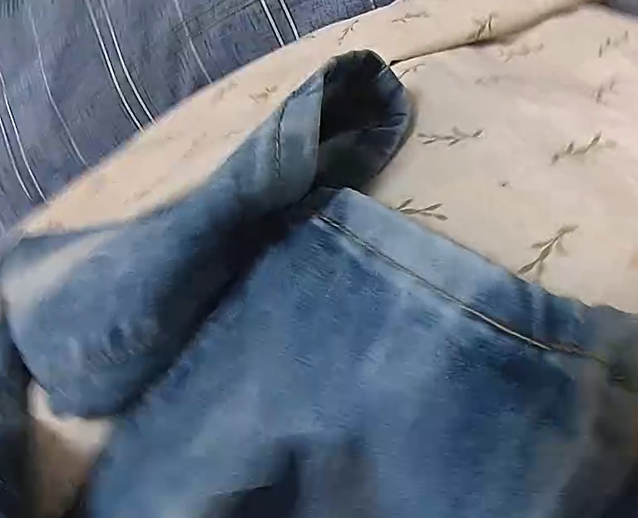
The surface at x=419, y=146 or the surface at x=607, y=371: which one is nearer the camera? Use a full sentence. Comparing how far the surface at x=419, y=146 and the surface at x=607, y=371 are from the camera, the nearer is the surface at x=607, y=371.
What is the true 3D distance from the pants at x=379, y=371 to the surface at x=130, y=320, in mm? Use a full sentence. The actual distance between the pants at x=379, y=371 and the surface at x=130, y=320 is close to 95 mm.
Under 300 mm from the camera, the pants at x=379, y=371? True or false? True.
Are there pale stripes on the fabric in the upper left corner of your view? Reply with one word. Yes
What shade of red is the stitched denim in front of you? The denim isn't red; it's blue.
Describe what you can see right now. A piece of faded blue denim clothing lies crumpled on a cream fabric with a leafy sprig print, with a darker striped fabric in the upper left corner.
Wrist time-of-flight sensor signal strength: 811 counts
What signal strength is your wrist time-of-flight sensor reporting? 811 counts
